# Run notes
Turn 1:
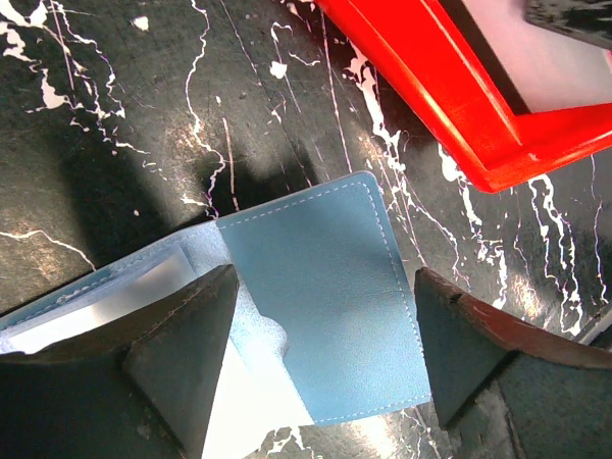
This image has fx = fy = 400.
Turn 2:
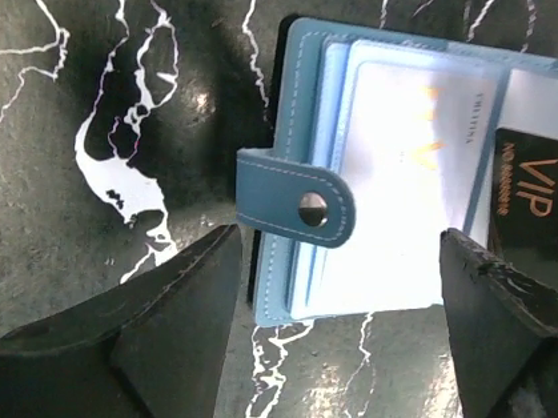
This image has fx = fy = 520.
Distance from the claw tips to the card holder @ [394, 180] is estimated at thirty-seven millimetres.
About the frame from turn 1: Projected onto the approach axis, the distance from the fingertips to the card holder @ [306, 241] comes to six millimetres.
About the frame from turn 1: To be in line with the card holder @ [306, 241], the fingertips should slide six millimetres left.
